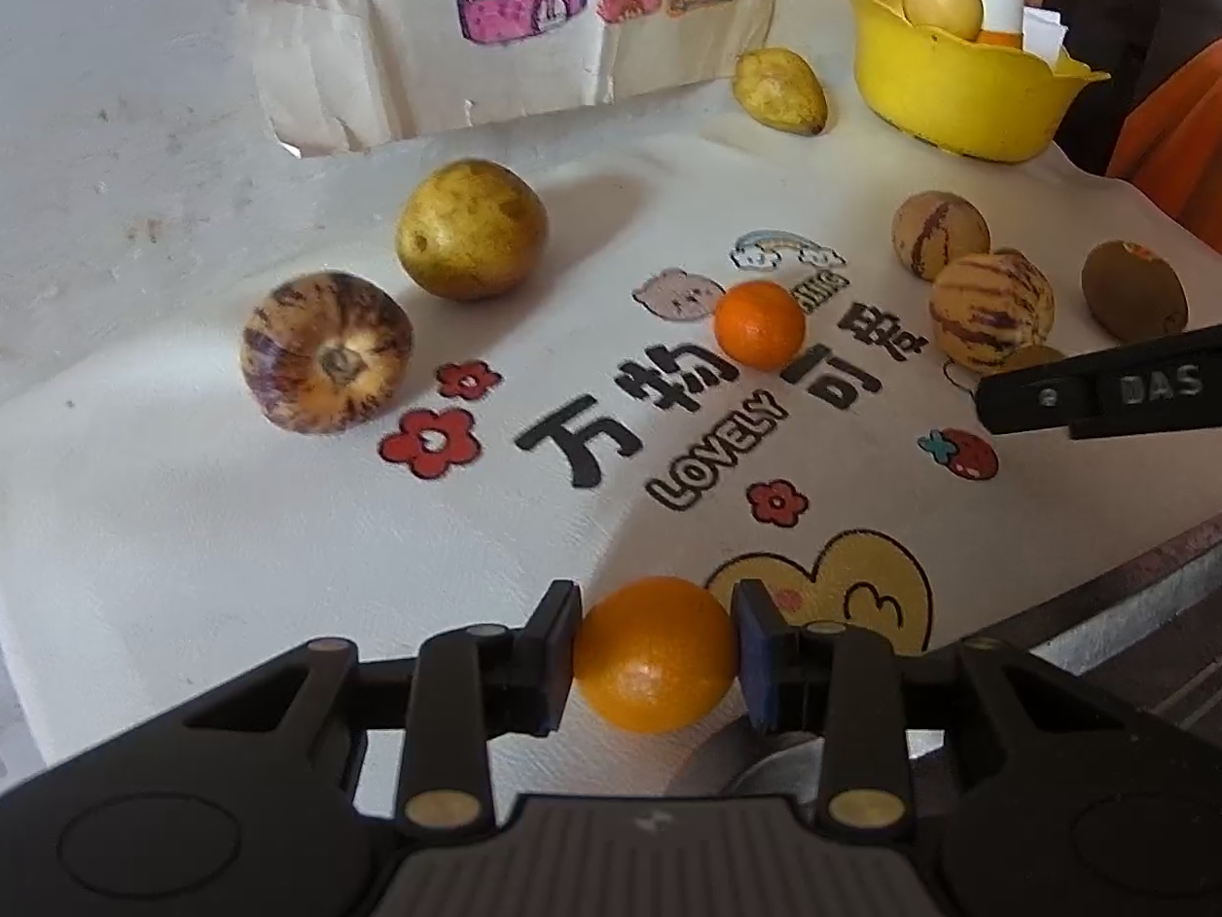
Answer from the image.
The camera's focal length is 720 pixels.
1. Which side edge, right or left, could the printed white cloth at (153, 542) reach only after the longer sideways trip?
right
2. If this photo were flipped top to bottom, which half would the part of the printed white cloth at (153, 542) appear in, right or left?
left
